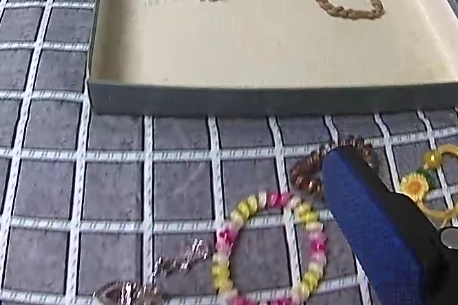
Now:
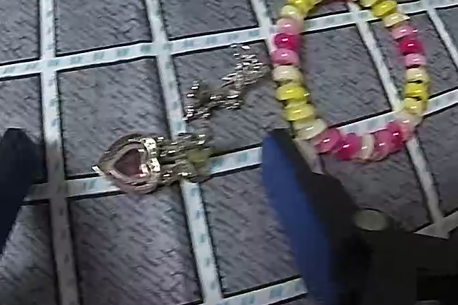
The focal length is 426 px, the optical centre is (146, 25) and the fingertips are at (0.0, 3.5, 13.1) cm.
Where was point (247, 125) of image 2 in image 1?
[190, 283]
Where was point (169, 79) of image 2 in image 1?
[148, 248]
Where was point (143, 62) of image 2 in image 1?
[134, 235]
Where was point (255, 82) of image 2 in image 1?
[200, 259]
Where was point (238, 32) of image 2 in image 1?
[199, 222]
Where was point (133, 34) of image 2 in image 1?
[131, 215]
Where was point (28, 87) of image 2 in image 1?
[61, 237]
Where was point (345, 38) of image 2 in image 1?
[273, 235]
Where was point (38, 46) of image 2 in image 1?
[70, 211]
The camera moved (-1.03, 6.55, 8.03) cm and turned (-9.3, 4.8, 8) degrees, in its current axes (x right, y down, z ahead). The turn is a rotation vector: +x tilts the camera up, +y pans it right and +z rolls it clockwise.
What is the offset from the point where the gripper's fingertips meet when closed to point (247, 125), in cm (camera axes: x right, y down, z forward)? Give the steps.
In image 1: (190, 283)
Lens distortion: too large to triangulate
Depth ~ 12.8 cm
Right of the camera ~ 3.2 cm
Down from the camera ~ 3.1 cm
From the fingertips = (right, down, depth) - fingertips = (3.2, 3.1, 12.8) - (0.0, 3.5, 13.1) = (3.2, -0.4, -0.3) cm
Would the fingertips close on that exact spot? maybe
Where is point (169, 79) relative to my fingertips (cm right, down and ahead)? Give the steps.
In image 1: (148, 248)
Lens distortion: too large to triangulate
Depth ~ 13.8 cm
Right of the camera = (x - centre x) * depth / focal length = (169 - 146) * 13.8 / 426 = 0.7 cm
Down from the camera = (y - centre y) * depth / focal length = (79 - 25) * 13.8 / 426 = 1.7 cm
From the fingertips = (right, down, depth) - fingertips = (0.7, 1.7, 13.8) - (0.0, 3.5, 13.1) = (0.7, -1.8, 0.7) cm
Would the fingertips close on that exact spot? maybe
